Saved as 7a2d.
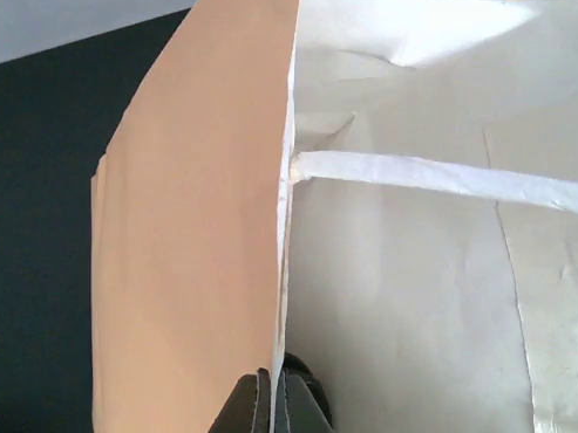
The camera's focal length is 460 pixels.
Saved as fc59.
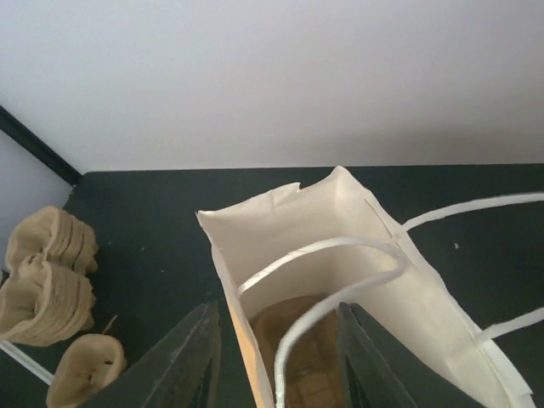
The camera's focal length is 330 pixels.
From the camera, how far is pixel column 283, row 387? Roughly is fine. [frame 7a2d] 0.08m.
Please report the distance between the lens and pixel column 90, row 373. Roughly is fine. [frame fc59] 0.49m.
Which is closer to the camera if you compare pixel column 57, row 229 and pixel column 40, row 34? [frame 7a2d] Pixel column 57, row 229.
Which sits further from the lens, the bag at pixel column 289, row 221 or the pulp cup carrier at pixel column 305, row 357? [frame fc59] The pulp cup carrier.
